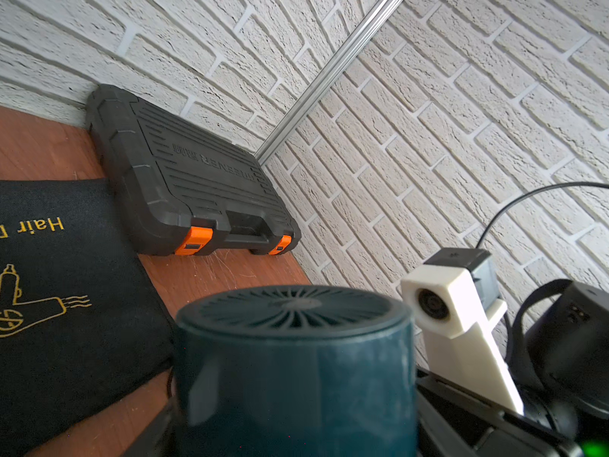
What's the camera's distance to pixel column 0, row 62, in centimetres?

32.6 centimetres

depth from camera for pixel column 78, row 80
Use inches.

15.2 inches

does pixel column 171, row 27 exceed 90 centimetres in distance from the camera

nope

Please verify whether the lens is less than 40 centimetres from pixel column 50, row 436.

yep

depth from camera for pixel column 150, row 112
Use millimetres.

428 millimetres

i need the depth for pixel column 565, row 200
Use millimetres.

515 millimetres

